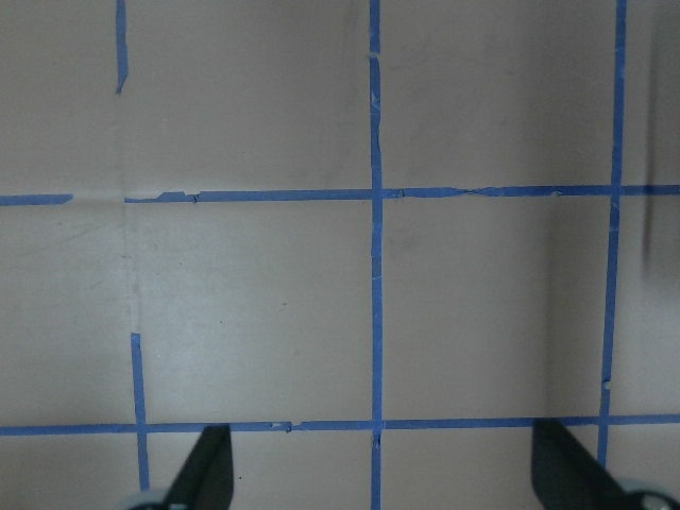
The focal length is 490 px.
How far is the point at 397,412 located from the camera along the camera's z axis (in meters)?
0.510

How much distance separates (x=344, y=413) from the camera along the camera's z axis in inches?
20.06

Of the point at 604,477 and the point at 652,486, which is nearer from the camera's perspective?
the point at 604,477

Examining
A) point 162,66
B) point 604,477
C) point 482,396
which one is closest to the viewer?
point 604,477

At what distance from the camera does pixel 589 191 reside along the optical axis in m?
0.487

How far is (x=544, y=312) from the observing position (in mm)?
500

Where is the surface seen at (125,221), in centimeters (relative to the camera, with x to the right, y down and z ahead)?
(-21.8, -3.0, 48.7)

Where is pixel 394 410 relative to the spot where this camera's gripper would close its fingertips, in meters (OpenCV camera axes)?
(0.040, 0.105, 0.350)

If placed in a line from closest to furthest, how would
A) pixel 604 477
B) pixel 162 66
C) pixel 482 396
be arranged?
pixel 604 477, pixel 162 66, pixel 482 396

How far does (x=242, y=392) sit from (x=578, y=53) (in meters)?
0.473

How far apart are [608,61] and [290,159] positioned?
322 millimetres

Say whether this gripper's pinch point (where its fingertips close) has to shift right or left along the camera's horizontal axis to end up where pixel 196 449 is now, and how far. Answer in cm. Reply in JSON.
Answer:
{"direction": "left", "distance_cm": 5.0}

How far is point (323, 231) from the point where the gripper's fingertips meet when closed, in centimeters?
34.1

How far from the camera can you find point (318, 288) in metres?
0.495

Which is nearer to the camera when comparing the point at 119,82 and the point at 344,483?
the point at 119,82

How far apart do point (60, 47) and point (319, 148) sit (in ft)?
0.873

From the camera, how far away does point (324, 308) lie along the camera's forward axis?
49.8cm

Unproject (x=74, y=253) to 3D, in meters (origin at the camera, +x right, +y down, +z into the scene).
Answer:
(-0.271, 0.002, 0.490)

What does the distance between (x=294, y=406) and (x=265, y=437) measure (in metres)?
0.046

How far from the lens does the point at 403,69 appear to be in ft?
1.552

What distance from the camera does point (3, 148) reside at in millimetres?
478

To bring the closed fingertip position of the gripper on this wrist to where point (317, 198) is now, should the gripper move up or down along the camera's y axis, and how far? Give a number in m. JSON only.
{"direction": "up", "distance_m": 0.113}

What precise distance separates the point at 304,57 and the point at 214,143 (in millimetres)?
120

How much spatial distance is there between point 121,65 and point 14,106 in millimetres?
113

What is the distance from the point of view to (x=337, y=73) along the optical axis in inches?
18.62

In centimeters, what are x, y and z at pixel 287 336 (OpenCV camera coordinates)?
(-6.0, 8.6, 50.1)

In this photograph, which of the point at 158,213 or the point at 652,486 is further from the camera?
the point at 652,486
